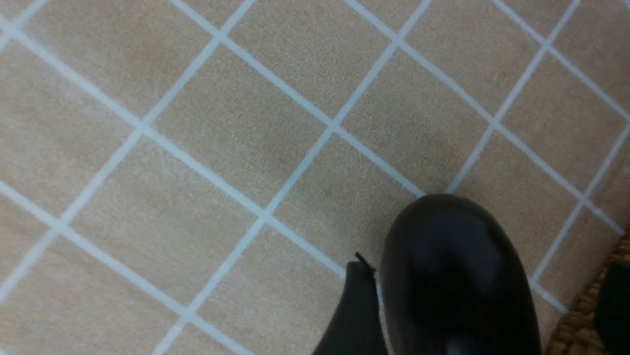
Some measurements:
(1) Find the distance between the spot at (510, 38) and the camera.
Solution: about 176 millimetres
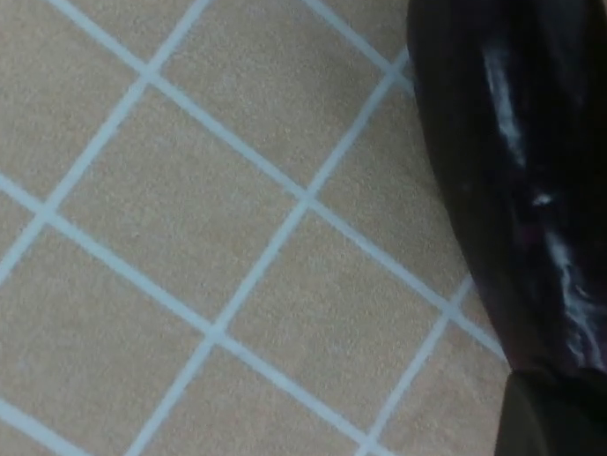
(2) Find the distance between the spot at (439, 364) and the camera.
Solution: about 206 millimetres
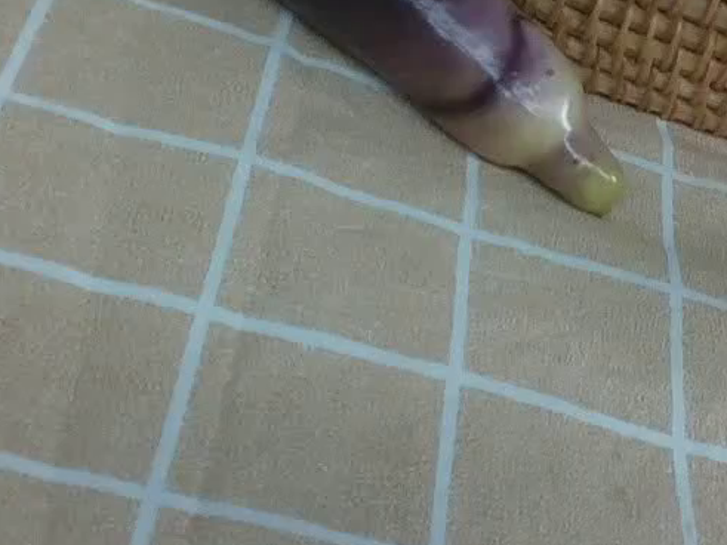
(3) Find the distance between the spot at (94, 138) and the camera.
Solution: about 259 millimetres
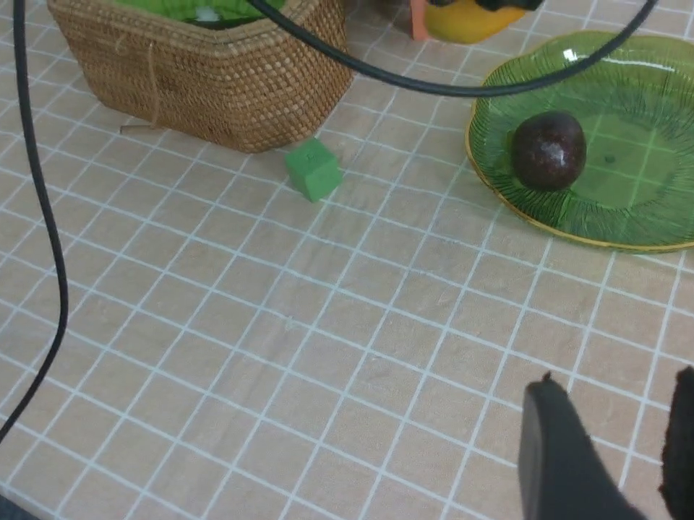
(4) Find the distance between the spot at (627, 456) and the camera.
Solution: about 426 millimetres
